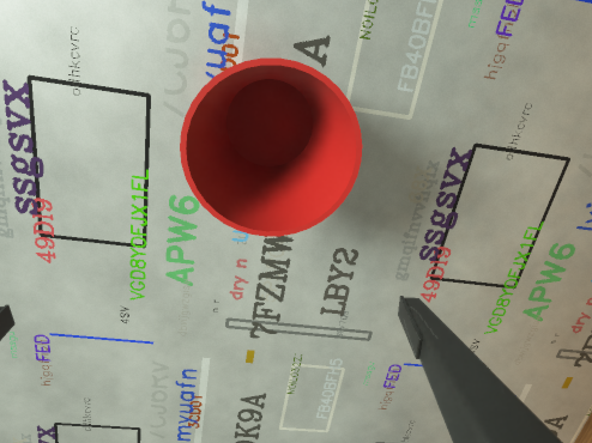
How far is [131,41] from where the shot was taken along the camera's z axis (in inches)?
10.25

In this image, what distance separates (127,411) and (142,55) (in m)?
0.296

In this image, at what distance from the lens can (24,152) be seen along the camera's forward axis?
0.925 ft

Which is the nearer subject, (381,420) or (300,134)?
(300,134)

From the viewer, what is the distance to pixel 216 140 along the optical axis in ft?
0.847

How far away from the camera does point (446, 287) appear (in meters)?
0.348

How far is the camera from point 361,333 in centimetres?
36.1

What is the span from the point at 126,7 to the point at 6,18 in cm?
7.0

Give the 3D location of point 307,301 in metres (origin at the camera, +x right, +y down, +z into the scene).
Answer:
(0.009, 0.063, 0.344)

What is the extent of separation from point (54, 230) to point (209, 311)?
0.127 m

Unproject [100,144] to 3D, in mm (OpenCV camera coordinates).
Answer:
(-129, -51, 283)

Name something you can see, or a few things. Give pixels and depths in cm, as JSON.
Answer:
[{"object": "cup", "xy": [271, 146], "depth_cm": 28.8}]

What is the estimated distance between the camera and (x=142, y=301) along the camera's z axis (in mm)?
333

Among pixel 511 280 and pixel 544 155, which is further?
pixel 511 280

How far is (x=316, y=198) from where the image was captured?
0.792 feet

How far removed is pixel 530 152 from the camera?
30.7 cm

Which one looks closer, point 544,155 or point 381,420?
point 544,155

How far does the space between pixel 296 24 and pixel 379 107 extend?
7.4 cm
